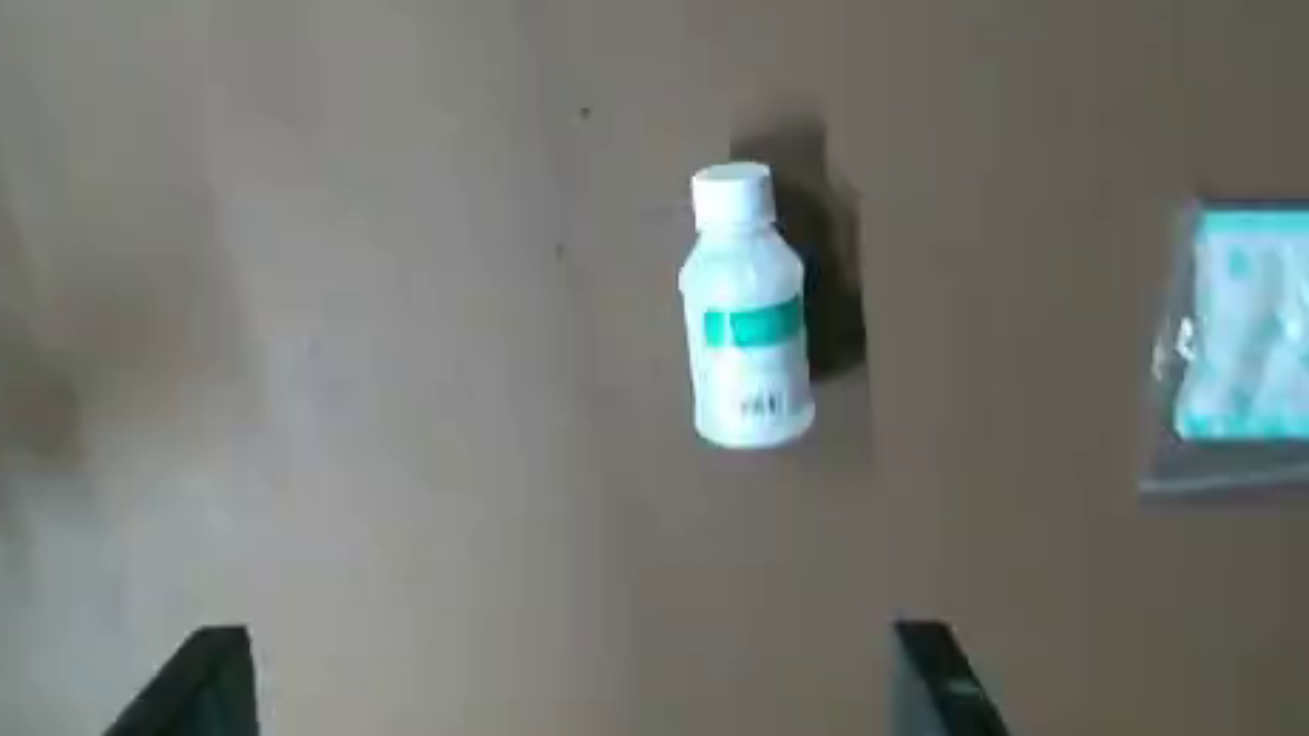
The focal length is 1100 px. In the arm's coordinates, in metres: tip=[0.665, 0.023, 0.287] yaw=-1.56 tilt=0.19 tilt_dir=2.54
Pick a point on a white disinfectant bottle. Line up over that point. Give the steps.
White disinfectant bottle: at (742, 274)
Going straight down, the gripper lands at: (696, 215)
Gap right in the picture ≈ 0.017 m
Gap up in the picture ≈ -0.019 m
Picture right, in the arm's axes = (cos(yaw), sin(yaw)) = (cos(-1.56), sin(-1.56)) = (0.011, -1.000)
Picture up, in the arm's axes = (-sin(yaw), cos(yaw)) = (1.000, 0.011)
Move = gap right · picture right + gap up · picture up = 0.017 · (0.011, -1.000) + (-0.019) · (1.000, 0.011) = (-0.019, -0.017) m
Target = tip + move = (0.665, 0.023) + (-0.019, -0.017) = (0.646, 0.006) m
Length of the move = √((-0.019)² + (-0.017)²) = 0.025 m
Lined up already (within 0.02 m)? 0.025 ≥ 0.02, so no
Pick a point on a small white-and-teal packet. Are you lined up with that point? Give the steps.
Small white-and-teal packet: at (1284, 299)
Going straight down, the gripper lands at: (696, 215)
Gap right in the picture ≈ 0.218 m
Gap up in the picture ≈ -0.035 m
Picture right, in the arm's axes = (cos(yaw), sin(yaw)) = (cos(-1.56), sin(-1.56)) = (0.011, -1.000)
Picture up, in the arm's axes = (-sin(yaw), cos(yaw)) = (1.000, 0.011)
Move = gap right · picture right + gap up · picture up = 0.218 · (0.011, -1.000) + (-0.035) · (1.000, 0.011) = (-0.033, -0.218) m
Target = tip + move = (0.665, 0.023) + (-0.033, -0.218) = (0.632, -0.195) m
Length of the move = √((-0.033)² + (-0.218)²) = 0.220 m
Lined up (within 0.02 m)? 0.220 ≥ 0.02, so no
